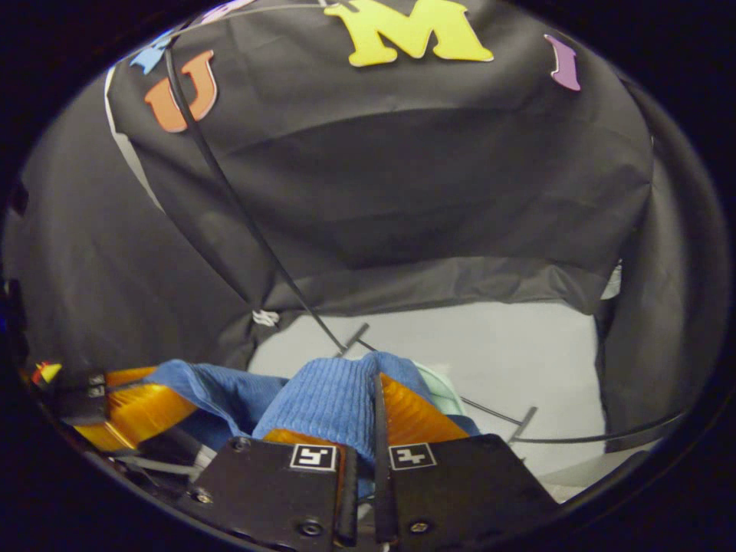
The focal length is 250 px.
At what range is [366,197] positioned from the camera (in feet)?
2.299

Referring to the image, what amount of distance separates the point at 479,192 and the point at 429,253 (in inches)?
14.38

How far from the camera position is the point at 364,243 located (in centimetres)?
89.3

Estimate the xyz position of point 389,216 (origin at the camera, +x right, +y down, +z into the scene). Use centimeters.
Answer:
(7.1, -21.8, 76.8)

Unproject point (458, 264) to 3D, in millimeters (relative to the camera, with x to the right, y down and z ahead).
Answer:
(403, -58, 1041)

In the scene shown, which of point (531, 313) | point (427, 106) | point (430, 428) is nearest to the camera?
point (430, 428)

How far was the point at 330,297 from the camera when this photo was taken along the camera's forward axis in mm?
1147

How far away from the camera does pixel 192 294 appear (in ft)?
2.613

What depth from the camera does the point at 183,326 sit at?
0.797 m

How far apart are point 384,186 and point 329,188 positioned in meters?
0.160

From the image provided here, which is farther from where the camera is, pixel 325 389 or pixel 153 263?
pixel 153 263

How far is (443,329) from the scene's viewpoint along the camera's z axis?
1.029 m

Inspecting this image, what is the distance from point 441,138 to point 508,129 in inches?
7.18

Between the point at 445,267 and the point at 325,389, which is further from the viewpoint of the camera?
the point at 445,267

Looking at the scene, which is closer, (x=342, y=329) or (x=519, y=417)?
(x=519, y=417)

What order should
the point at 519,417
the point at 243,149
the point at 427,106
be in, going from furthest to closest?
1. the point at 519,417
2. the point at 243,149
3. the point at 427,106

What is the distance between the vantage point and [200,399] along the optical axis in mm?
120

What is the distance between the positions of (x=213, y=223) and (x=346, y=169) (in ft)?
1.604

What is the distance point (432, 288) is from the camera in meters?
1.093

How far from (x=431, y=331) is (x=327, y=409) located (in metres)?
1.014

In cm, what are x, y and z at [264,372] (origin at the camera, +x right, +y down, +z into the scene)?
(-49.7, 52.5, 102.1)

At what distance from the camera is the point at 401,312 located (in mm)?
1144

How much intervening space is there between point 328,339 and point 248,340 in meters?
0.415
